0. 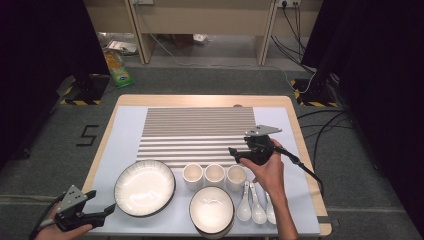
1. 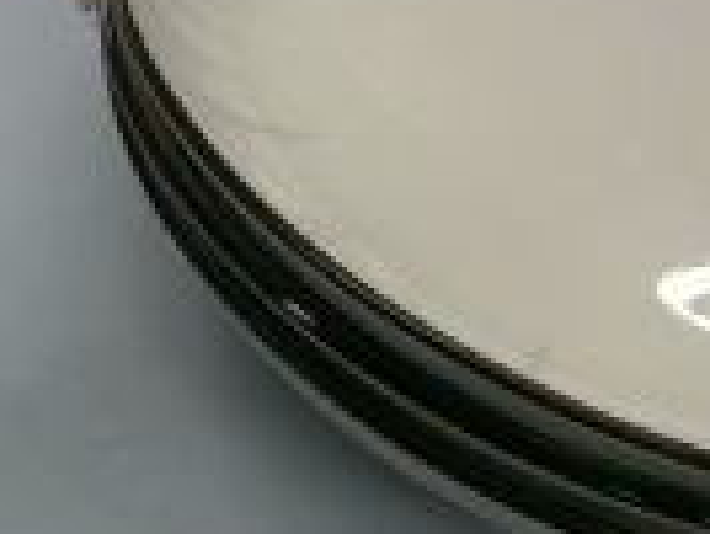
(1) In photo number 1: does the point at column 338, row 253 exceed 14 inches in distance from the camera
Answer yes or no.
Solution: No
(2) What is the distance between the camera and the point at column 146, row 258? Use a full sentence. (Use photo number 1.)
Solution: The point at column 146, row 258 sits 7.1 inches from the camera.
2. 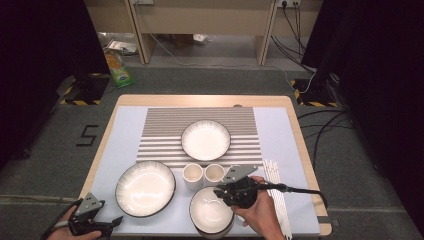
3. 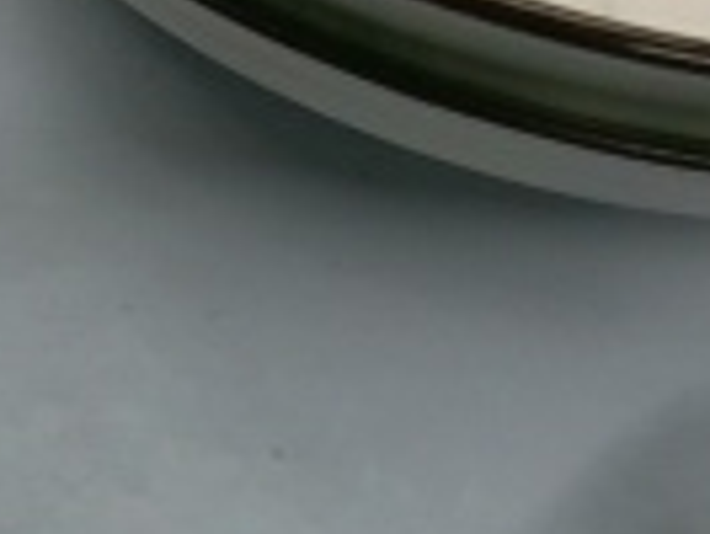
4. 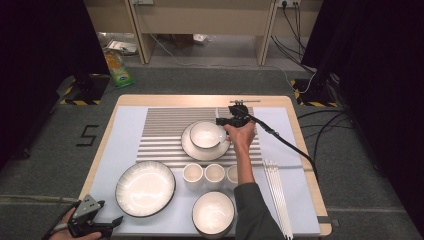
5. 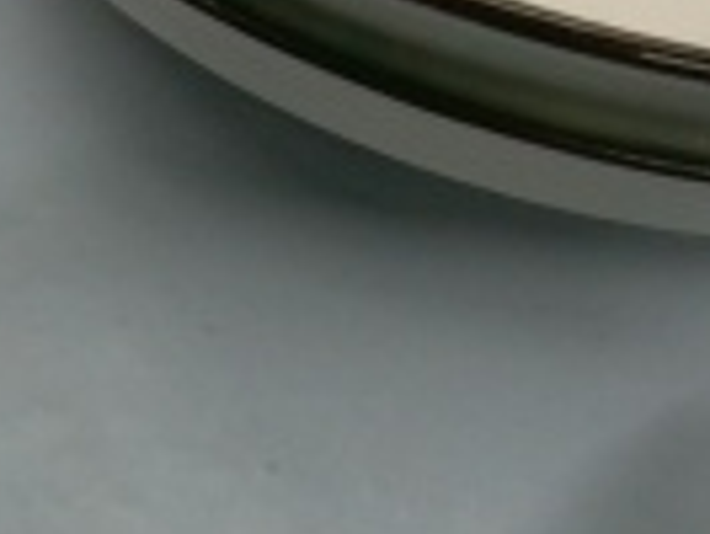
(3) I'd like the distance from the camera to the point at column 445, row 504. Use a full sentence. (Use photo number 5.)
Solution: Relative to the camera, the point at column 445, row 504 sits at a depth of 4.2 inches.
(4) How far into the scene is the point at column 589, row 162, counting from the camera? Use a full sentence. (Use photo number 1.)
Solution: The camera sees the point at column 589, row 162 at a depth of 7.7 inches.
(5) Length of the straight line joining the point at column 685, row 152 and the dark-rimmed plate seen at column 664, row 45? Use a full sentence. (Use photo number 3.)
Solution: The actual distance between the point at column 685, row 152 and the dark-rimmed plate seen at column 664, row 45 is close to 0.4 inches.
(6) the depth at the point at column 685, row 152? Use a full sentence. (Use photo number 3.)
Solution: The camera sees the point at column 685, row 152 at a depth of 3.4 inches.
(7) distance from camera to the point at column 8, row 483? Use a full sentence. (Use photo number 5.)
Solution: Along the camera's viewing axis, the point at column 8, row 483 is 4.0 inches out.
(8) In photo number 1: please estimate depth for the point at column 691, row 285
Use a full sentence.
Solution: The point at column 691, row 285 appears at a camera distance of 7.1 inches.
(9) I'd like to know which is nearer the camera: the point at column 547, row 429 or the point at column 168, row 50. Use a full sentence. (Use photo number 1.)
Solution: Depth-wise, of the point at column 547, row 429 and the point at column 168, row 50, the nearer is the point at column 547, row 429.
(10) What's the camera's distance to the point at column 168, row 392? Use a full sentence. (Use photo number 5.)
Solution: The scene depth at the point at column 168, row 392 is 4.3 inches.
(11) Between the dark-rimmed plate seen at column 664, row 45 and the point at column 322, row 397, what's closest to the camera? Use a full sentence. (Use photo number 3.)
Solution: The dark-rimmed plate seen at column 664, row 45 and the point at column 322, row 397 differ in depth, and the closer of them is the dark-rimmed plate seen at column 664, row 45.
